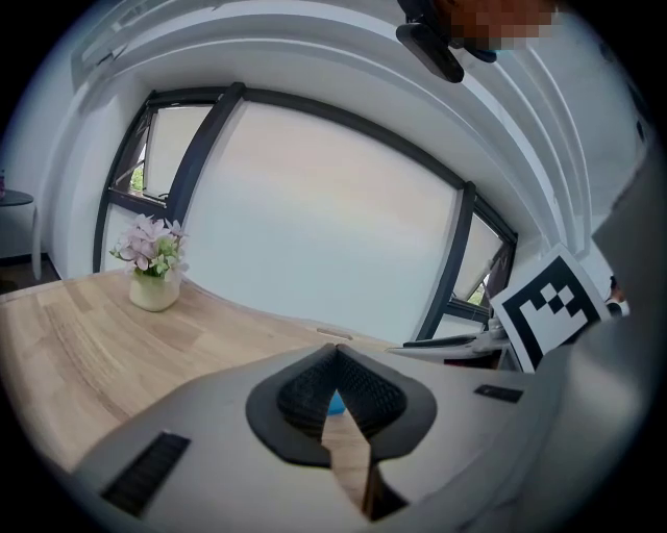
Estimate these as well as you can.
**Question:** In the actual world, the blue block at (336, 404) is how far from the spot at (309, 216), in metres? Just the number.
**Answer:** 0.750

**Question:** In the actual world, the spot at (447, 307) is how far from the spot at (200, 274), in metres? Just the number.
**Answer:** 1.529

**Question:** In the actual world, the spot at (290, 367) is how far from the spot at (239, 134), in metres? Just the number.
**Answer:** 1.095

